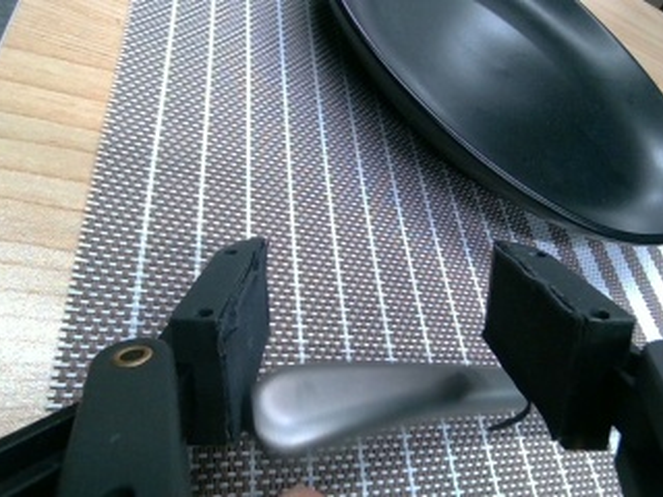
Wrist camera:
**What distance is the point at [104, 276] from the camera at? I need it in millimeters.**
100 millimeters

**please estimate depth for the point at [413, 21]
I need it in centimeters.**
20.4 centimeters

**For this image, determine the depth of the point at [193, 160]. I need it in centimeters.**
12.5 centimeters

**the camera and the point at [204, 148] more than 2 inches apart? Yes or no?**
yes

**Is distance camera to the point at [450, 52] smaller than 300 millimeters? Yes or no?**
yes

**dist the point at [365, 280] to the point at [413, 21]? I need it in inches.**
5.4 inches

